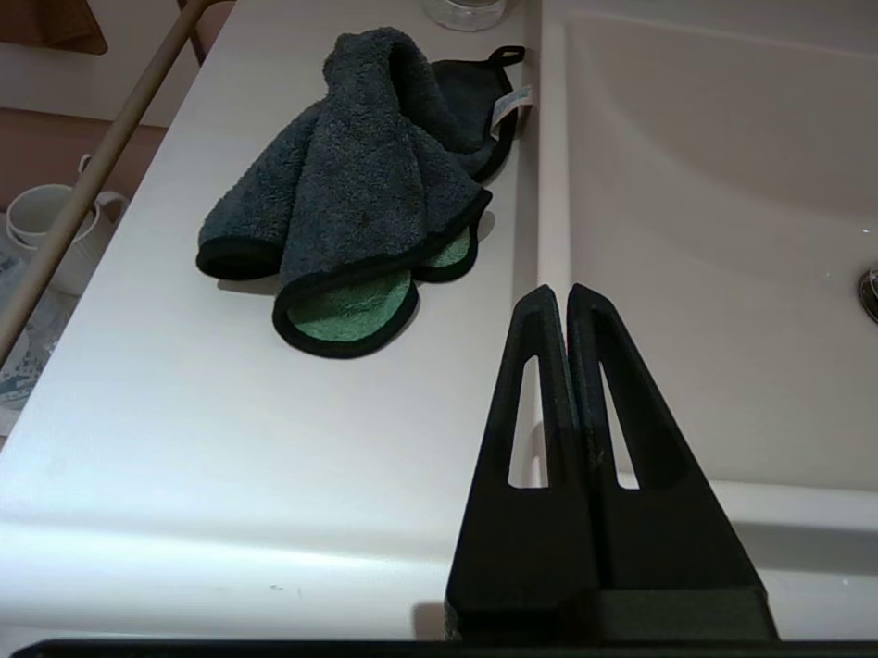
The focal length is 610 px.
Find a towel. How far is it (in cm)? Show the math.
Position in the image: (348, 212)
Edge pixels: (298, 116), (476, 248)
Apparent span = sqrt((476 - 298)**2 + (248 - 116)**2) = 222 px
Physical span ~ 11.7 cm
Depth = focal length * physical span / apparent span = 610 * 11.7 / 222 = 32.1 cm
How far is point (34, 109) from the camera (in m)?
0.631
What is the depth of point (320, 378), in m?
0.309
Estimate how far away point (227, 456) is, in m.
0.277
